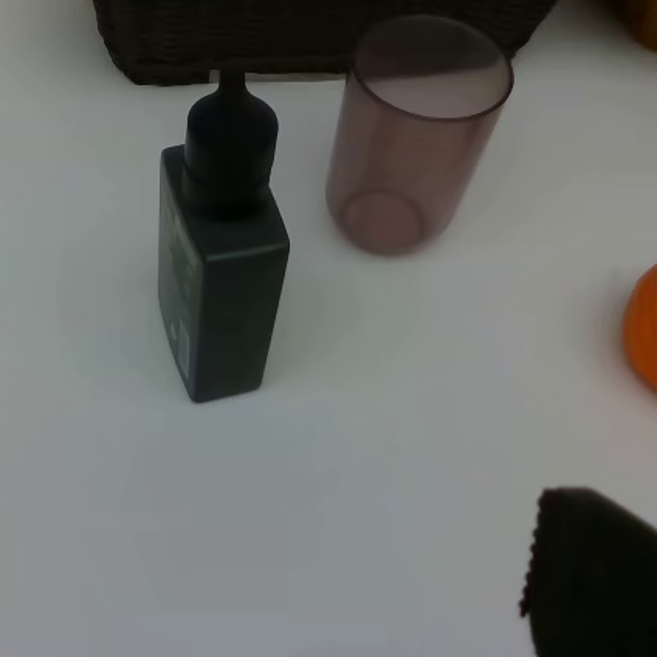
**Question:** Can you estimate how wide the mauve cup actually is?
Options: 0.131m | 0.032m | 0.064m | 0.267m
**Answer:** 0.064m

